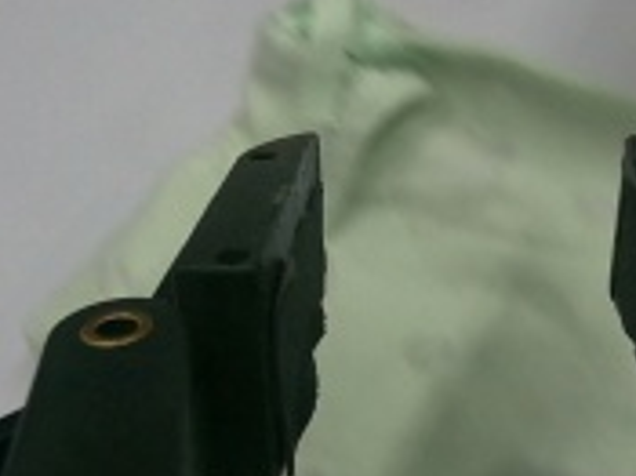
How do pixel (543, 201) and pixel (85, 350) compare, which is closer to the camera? pixel (85, 350)
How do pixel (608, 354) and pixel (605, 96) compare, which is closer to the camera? pixel (608, 354)
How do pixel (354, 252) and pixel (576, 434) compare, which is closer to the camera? pixel (576, 434)
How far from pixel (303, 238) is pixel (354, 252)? approximately 8 centimetres
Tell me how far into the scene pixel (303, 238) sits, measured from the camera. approximately 9 centimetres
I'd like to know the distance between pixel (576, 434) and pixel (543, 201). approximately 5 centimetres
